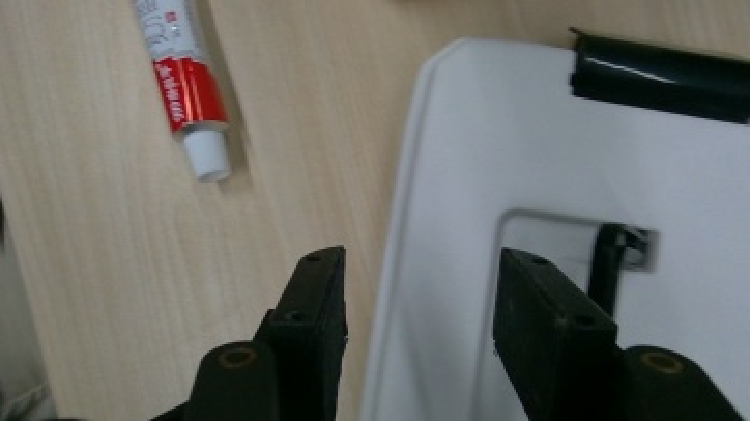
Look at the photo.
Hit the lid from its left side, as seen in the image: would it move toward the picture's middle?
yes
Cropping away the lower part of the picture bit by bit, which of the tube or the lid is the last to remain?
the tube
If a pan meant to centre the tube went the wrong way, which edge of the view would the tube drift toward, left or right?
left
